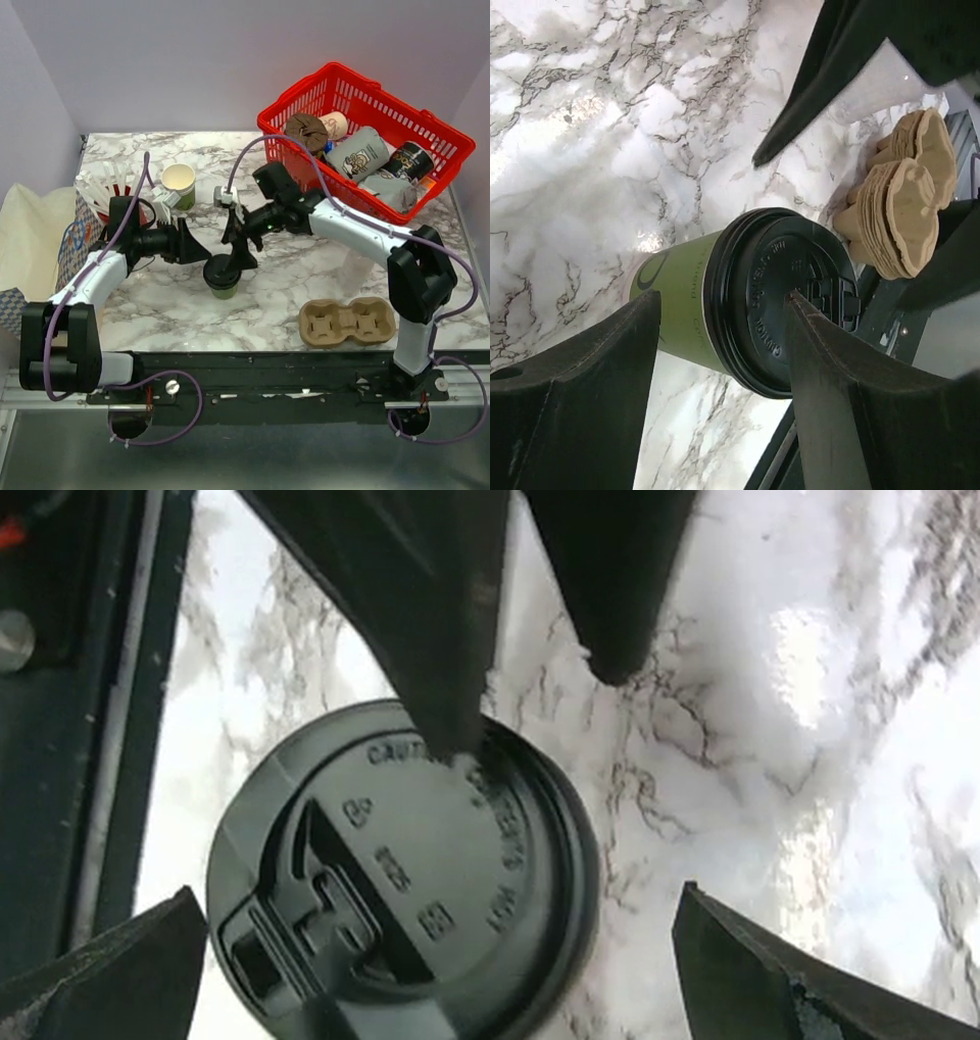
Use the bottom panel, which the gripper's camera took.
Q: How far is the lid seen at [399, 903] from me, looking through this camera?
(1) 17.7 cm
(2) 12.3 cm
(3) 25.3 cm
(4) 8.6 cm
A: (1)
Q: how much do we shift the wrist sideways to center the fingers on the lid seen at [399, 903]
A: 0.8 cm left
